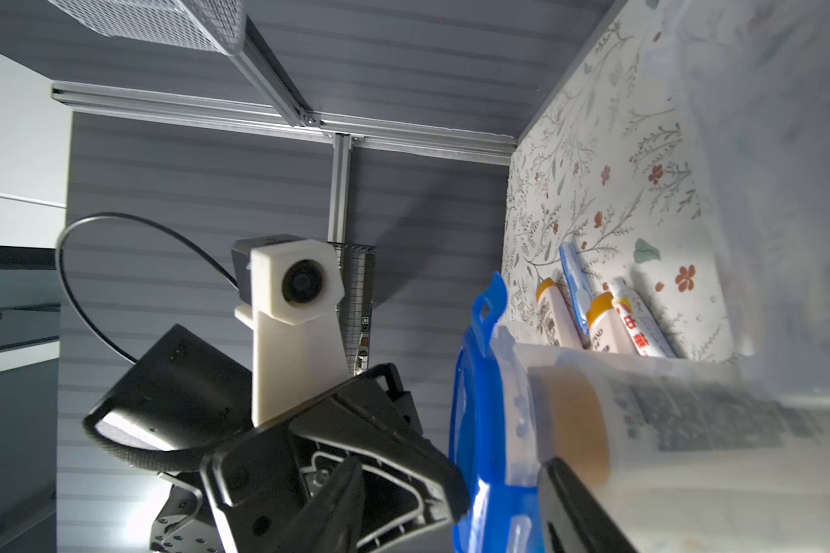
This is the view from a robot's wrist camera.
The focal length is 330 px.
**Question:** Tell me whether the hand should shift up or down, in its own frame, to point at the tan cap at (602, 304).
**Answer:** down

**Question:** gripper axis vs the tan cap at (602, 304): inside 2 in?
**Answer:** No

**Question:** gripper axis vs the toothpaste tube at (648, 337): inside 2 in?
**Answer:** No

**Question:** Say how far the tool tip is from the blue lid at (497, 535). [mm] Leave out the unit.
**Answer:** 20

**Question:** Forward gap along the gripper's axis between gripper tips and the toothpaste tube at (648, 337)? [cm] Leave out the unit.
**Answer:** 12.3

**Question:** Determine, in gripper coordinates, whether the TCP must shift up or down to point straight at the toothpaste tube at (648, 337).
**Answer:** down

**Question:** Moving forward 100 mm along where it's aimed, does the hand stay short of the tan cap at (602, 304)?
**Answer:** Yes

